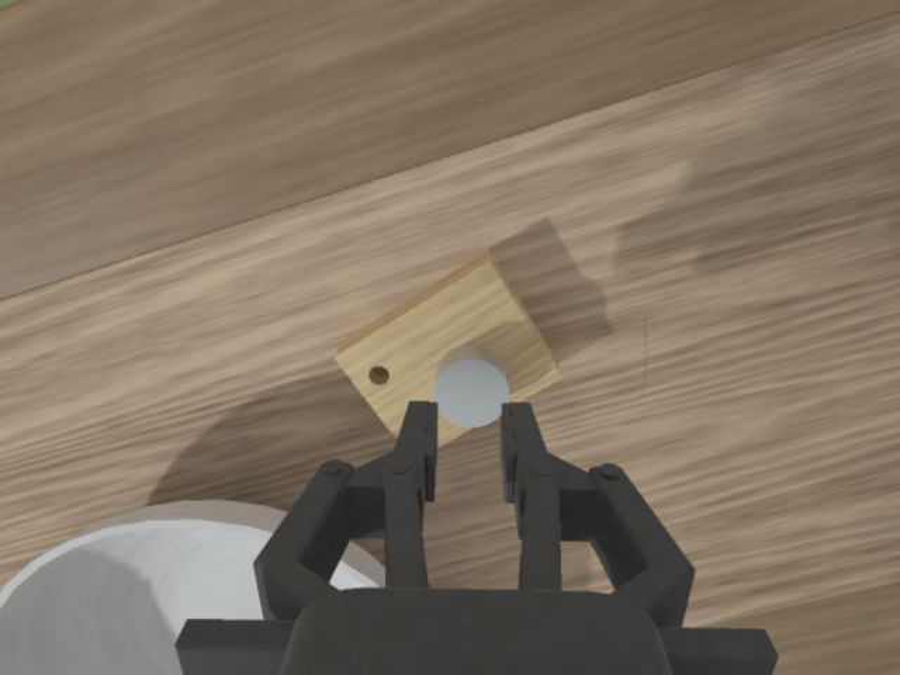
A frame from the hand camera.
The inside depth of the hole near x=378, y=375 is 0.3 inches.
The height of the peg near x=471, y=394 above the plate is 0.5 inches.
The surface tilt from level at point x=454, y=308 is 0°.
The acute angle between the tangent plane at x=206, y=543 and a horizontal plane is 7°.
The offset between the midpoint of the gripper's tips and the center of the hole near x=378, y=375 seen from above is 1.2 inches.
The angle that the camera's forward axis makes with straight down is 20°.
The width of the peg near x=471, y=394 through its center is 1.0 inches.
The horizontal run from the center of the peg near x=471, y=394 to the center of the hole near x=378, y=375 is 1.3 inches.
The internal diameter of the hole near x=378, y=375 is 0.3 inches.
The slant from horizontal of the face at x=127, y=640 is 31°.
